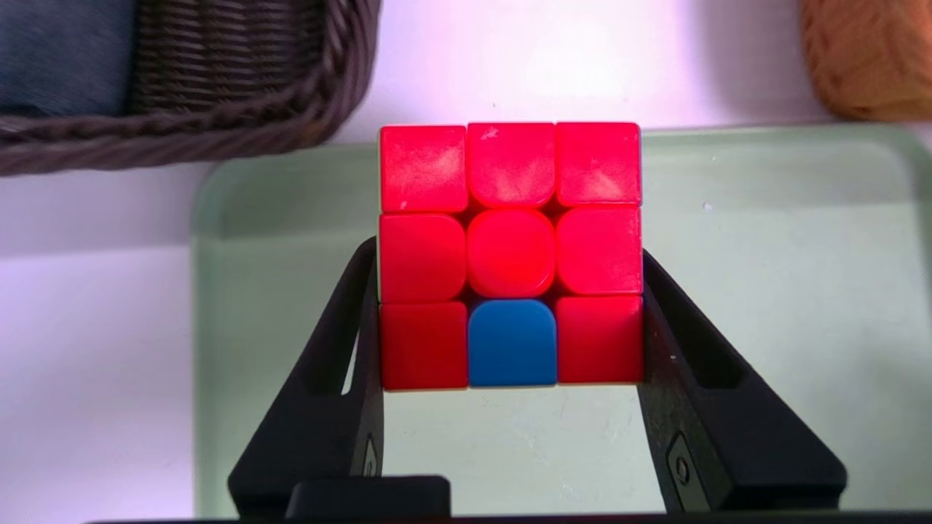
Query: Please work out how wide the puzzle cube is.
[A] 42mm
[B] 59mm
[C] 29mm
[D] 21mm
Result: [B] 59mm
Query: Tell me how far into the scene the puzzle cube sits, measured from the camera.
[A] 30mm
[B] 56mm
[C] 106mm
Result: [C] 106mm
